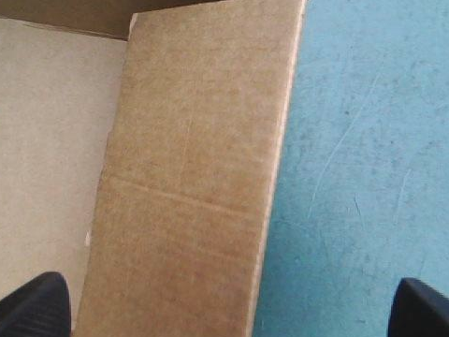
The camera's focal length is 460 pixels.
Forward gap along the gripper's pointing direction between gripper tips and the box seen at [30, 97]? Give it in inches. Roughly is fine. Don't use digits. -> seven inches
Relative to the gripper, is the box on the left? Answer yes or no. -> yes
in gripper-cam coordinates, is the box an up move or a down move? -> up
